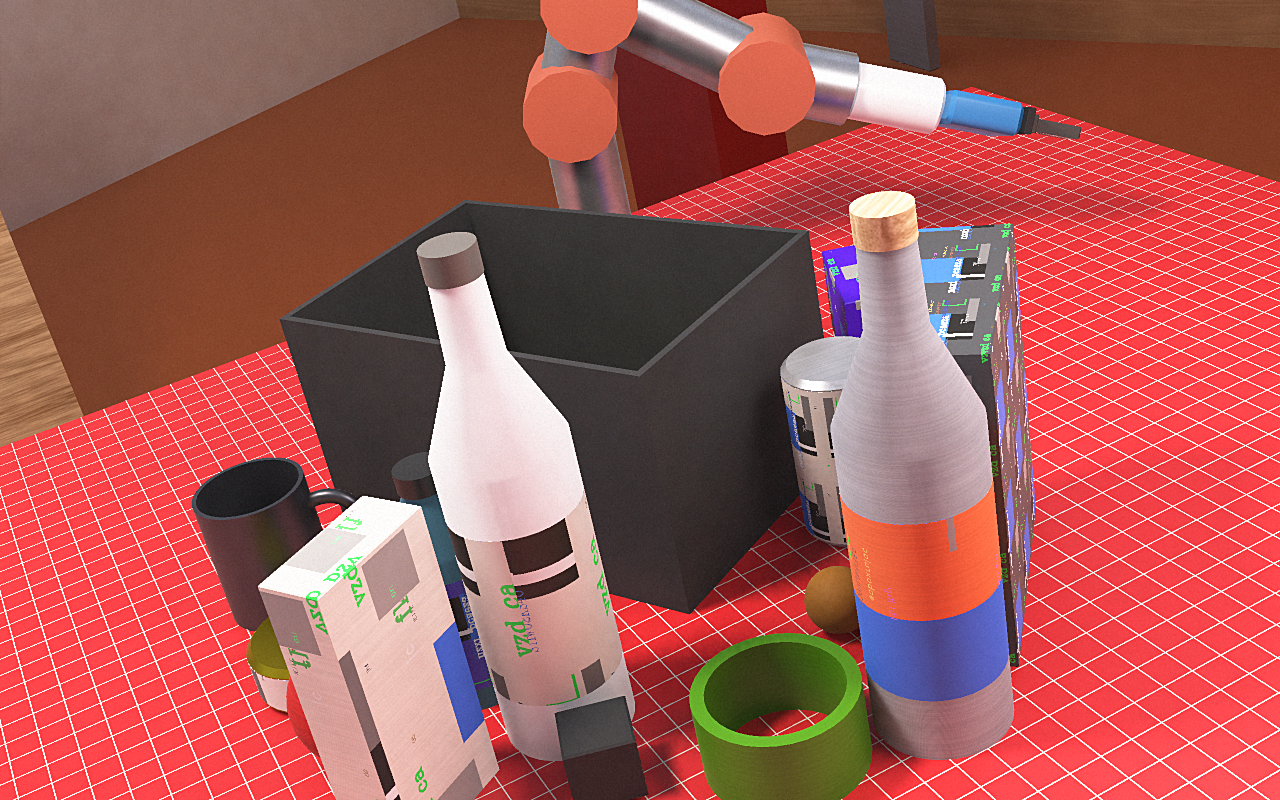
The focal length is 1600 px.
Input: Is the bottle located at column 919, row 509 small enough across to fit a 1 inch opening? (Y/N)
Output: N.
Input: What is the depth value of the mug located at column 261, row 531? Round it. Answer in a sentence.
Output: I'd estimate 40 inches.
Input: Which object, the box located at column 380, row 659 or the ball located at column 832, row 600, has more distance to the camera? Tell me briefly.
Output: The ball, I'd say.
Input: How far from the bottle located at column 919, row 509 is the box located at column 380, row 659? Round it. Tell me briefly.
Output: Estimated: 11 inches.
